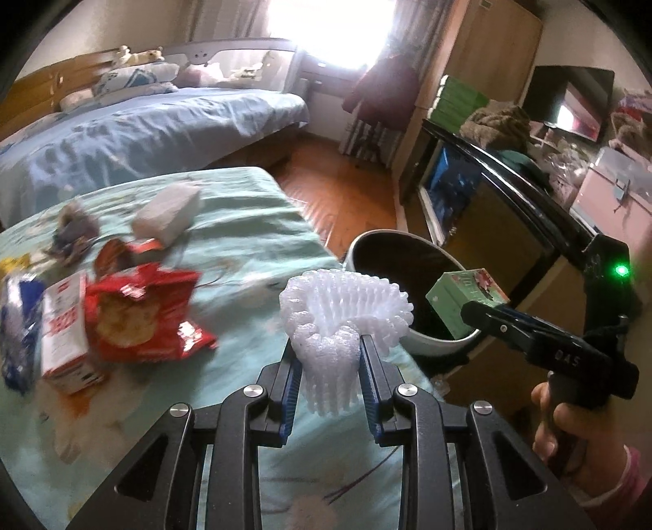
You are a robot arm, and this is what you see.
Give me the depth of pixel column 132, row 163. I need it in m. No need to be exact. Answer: Approximately 0.39 m
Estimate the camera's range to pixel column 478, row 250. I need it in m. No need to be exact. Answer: Approximately 0.51 m
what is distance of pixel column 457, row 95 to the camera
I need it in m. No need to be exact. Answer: Approximately 1.05 m
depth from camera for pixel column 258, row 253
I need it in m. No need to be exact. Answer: Approximately 0.24 m
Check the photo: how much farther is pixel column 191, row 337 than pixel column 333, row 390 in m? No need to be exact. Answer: Approximately 0.04 m
